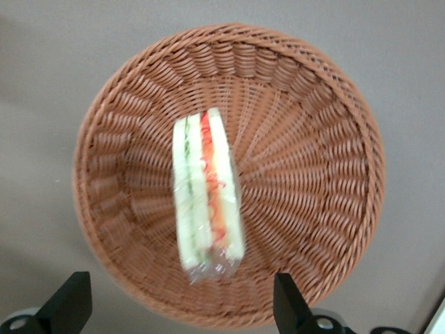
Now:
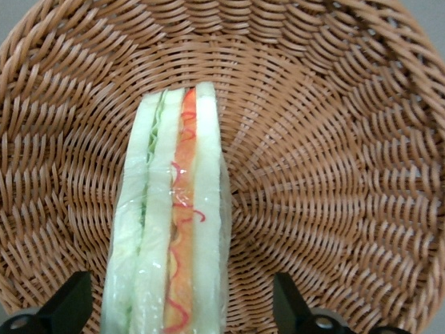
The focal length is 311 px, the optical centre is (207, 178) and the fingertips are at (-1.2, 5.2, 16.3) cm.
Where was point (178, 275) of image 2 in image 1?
[215, 215]
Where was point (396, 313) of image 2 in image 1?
[352, 235]
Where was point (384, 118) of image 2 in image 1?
[326, 113]
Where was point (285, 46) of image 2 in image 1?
[258, 78]
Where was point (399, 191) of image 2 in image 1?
[344, 159]
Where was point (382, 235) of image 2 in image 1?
[339, 189]
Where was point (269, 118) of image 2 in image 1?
[255, 124]
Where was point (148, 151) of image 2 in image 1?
[185, 154]
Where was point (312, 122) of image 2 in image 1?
[283, 123]
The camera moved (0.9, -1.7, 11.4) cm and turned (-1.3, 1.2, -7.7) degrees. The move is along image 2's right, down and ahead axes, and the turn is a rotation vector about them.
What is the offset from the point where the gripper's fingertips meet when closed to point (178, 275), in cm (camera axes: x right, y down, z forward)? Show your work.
In image 1: (215, 215)
Lens distortion: small
With the camera's turn undone = (215, 215) rotated by (1.3, -1.2, 7.7) degrees = (204, 208)
Shift in y = 208 - 275 = -67 px
Pixels from centre = 208 - 178 = 30 px
Depth = (focal length · move down - pixels from centre · move ahead) / shift = (311 · (-1.7) - 30 · 11.4) / (-67) = (-528.7 - 342) / (-67) = -870.7 / (-67) = 13.0 cm
Right of the camera = (x - centre x) · depth / focal length = (178 - 207) · 13.0 / 311 = -1.2 cm
Down from the camera = (y - centre y) · depth / focal length = (275 - 178) · 13.0 / 311 = 4.1 cm
Offset = (right, down, depth) - fingertips = (-1.2, 4.1, 13.0) - (-1.2, 5.2, 16.3) = (0.0, -1.1, -3.3) cm
Between the fingers? maybe
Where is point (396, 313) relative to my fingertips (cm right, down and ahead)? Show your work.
In image 1: (352, 235)
Lens distortion: small
With the camera's turn undone = (352, 235) rotated by (1.3, -1.2, 7.7) degrees = (335, 245)
Shift in y = 245 - 313 = -68 px
Pixels from centre = 245 - 178 = 67 px
Depth = (focal length · move down - pixels from centre · move ahead) / shift = (311 · (-1.7) - 67 · 11.4) / (-68) = (-528.7 - 763.8) / (-68) = -1292.5 / (-68) = 19.0 cm
Right of the camera = (x - centre x) · depth / focal length = (396 - 207) · 19.0 / 311 = 11.5 cm
Down from the camera = (y - centre y) · depth / focal length = (313 - 178) · 19.0 / 311 = 8.2 cm
Offset = (right, down, depth) - fingertips = (11.5, 8.2, 19.0) - (-1.2, 5.2, 16.3) = (12.7, 3.0, 2.7) cm
Between the fingers? no
